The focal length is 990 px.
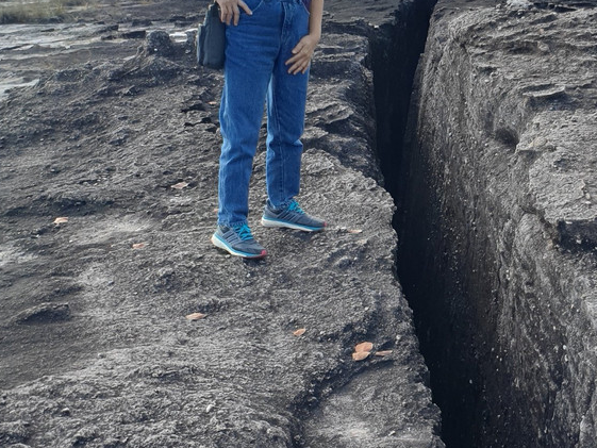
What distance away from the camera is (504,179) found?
16.0 feet

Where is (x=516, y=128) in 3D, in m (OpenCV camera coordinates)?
(1.17, -0.51, 5.20)

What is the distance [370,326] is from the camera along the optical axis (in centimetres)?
376

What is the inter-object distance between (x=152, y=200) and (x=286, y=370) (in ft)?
6.95

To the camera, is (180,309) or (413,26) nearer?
(180,309)

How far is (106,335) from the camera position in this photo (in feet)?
12.5

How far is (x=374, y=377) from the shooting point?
3461mm

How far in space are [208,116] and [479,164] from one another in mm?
1996

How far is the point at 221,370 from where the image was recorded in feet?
11.2

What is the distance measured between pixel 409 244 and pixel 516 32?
64.5 inches

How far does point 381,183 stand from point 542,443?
2466mm

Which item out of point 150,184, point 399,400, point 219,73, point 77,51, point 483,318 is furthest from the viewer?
point 77,51

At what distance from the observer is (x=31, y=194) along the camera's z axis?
5712 mm

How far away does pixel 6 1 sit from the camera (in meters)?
16.3

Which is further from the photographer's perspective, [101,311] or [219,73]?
[219,73]

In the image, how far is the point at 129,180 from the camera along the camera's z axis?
5.69m

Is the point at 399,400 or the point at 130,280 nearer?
the point at 399,400

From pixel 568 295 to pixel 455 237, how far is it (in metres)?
2.22

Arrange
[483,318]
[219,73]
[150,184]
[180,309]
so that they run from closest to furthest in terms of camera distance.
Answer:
[180,309], [483,318], [150,184], [219,73]

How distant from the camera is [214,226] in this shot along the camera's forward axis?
4814mm

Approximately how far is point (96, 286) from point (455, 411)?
1.82 meters

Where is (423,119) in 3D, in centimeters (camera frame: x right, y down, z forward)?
(102, -85, 800)

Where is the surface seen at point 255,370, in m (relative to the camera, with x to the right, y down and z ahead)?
(-0.14, 0.50, 3.44)
